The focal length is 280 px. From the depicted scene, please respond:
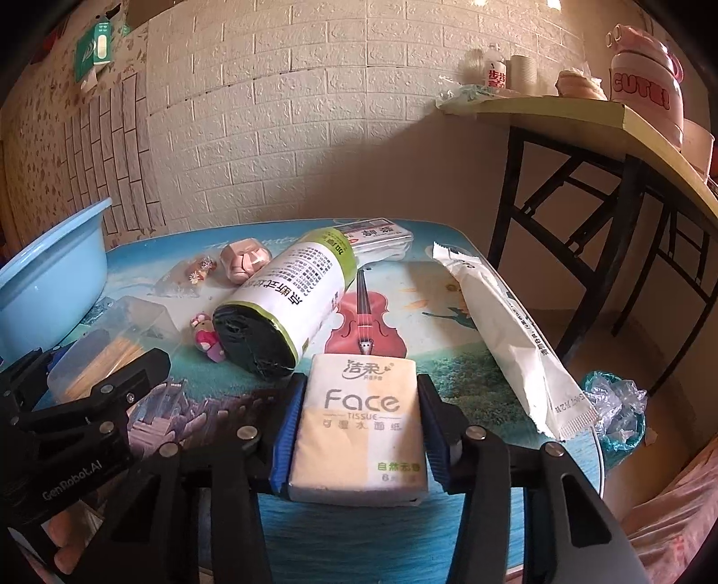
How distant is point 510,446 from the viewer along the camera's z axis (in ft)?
0.229

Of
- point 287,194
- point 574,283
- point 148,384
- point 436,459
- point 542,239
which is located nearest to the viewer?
point 436,459

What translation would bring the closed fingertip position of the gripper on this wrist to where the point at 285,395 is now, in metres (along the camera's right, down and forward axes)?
(-0.029, -0.004, -0.031)

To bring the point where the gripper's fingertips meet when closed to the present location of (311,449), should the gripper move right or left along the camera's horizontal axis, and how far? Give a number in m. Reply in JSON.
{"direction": "left", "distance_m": 0.017}

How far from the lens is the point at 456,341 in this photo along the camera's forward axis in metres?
0.160

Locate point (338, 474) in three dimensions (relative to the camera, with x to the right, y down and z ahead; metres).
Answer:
(-0.007, 0.053, 0.077)

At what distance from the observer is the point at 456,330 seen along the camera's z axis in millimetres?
168

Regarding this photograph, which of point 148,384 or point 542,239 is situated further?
point 542,239

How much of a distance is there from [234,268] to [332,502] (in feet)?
0.592

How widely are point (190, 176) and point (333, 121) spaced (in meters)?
0.468

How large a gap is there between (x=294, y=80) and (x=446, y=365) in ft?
2.468

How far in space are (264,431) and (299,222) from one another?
305mm

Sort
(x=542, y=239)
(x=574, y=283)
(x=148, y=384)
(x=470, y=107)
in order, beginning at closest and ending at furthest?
(x=148, y=384) < (x=470, y=107) < (x=542, y=239) < (x=574, y=283)

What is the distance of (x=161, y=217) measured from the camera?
73.4 cm

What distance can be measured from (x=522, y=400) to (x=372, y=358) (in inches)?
2.87

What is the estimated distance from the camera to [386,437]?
8.8 centimetres

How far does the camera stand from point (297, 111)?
0.570 meters

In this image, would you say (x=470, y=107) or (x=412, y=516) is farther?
(x=470, y=107)

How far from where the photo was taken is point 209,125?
0.567m

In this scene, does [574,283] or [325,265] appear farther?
[574,283]

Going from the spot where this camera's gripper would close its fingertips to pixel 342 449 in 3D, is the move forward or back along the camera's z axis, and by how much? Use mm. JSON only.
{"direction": "back", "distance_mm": 45}

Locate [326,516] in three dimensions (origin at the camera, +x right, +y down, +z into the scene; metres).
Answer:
(-0.012, 0.078, 0.081)

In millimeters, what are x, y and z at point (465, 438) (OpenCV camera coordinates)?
(32, 39, 72)

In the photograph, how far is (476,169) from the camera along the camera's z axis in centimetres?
65.3

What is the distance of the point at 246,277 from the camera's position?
7.98 inches

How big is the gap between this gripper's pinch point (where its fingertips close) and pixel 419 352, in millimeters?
42

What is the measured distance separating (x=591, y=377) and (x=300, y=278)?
703mm
